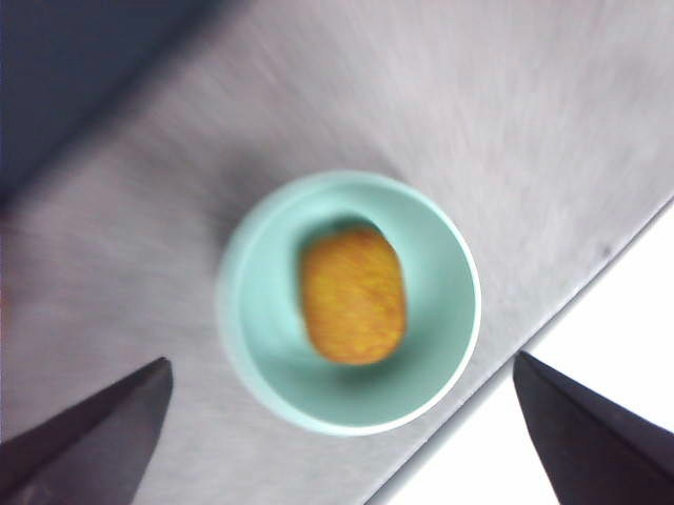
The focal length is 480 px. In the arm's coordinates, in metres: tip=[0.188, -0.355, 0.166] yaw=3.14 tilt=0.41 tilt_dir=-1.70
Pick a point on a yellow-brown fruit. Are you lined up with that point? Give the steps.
Yellow-brown fruit: pixel (353, 295)
Going straight down, the gripper lands at: (335, 325)
Gap right in the picture ≈ 0.008 m
Gap up in the picture ≈ 0.015 m
Picture right, in the arm's axes = (cos(yaw), sin(yaw)) = (cos(3.14), sin(3.14)) = (-1.000, 0.002)
Picture up, in the arm's axes = (-sin(yaw), cos(yaw)) = (-0.002, -1.000)
Move = gap right × picture right + gap up × picture up = 0.008 × (-1.000, 0.002) + 0.015 × (-0.002, -1.000) = (-0.008, -0.015) m
Target = tip + move = (0.188, -0.355) + (-0.008, -0.015) = (0.180, -0.370) m
Length of the move = √((-0.008)² + (-0.015)²) = 0.017 m
Lined up (within 0.02 m)? 0.017 < 0.02, so yes
